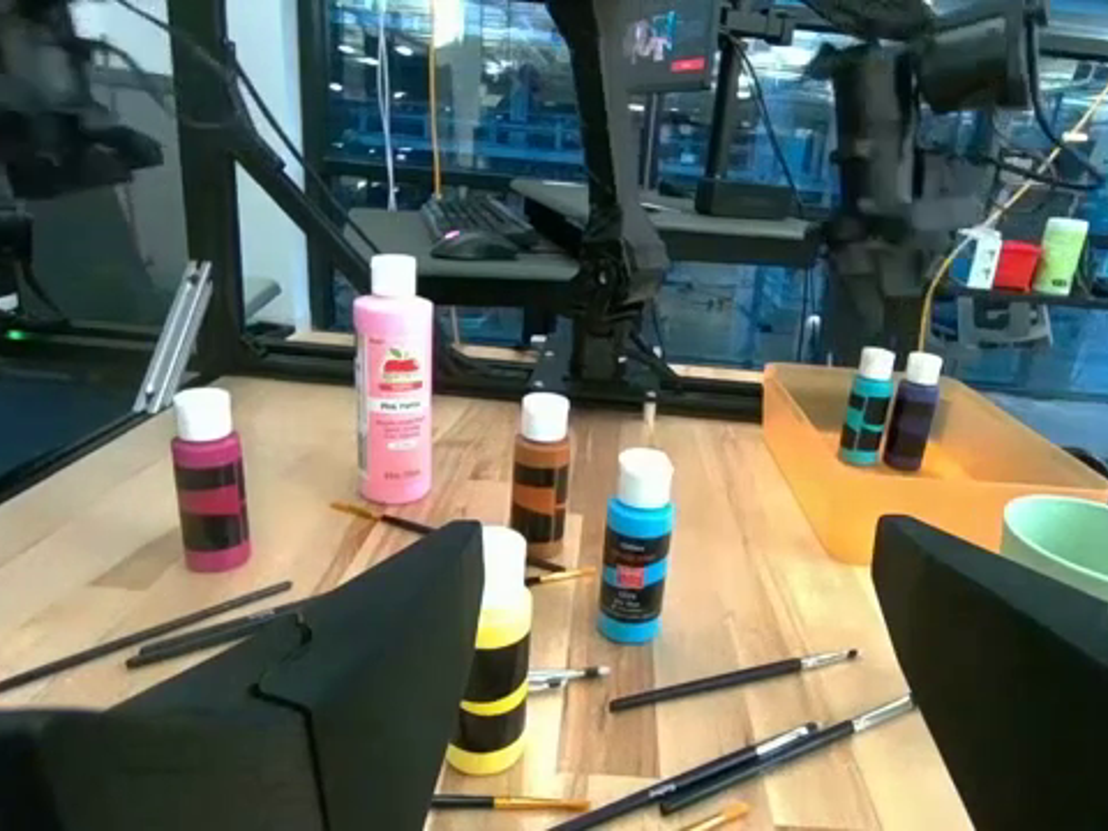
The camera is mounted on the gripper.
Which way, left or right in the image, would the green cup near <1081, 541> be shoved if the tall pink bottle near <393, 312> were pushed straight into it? right
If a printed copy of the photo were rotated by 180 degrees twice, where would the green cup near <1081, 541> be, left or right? right
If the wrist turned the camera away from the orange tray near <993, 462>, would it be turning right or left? left
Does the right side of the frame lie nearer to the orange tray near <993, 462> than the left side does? yes
